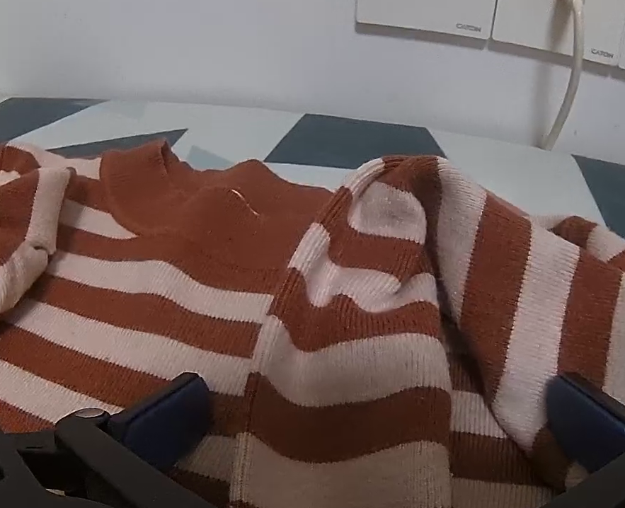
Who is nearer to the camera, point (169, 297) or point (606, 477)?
Point (606, 477)
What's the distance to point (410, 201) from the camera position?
16 cm
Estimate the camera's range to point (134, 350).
17 cm
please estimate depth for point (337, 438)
12 cm
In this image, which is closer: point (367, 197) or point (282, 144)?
Point (367, 197)
